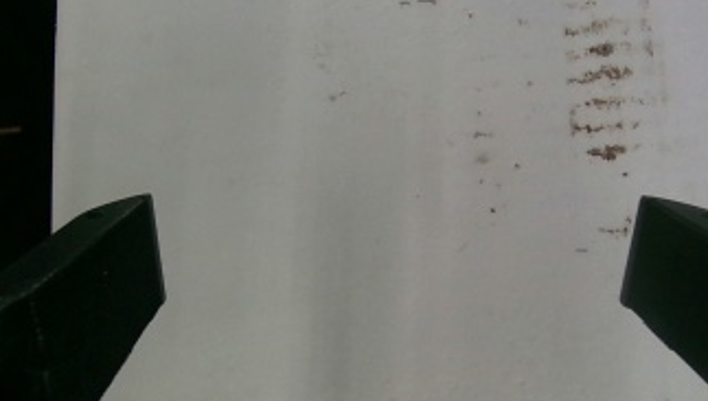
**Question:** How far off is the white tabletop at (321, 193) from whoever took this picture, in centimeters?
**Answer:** Estimated at 20.2cm.

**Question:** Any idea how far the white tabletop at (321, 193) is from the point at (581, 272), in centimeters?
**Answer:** My estimate is 11.5cm.

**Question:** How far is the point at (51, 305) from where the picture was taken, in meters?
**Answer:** Maybe 0.063m.

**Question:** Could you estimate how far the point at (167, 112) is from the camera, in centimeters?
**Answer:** Roughly 20.1cm.

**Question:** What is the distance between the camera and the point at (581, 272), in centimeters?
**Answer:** 20.3cm from the camera.

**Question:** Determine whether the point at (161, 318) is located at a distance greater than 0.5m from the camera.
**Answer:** no

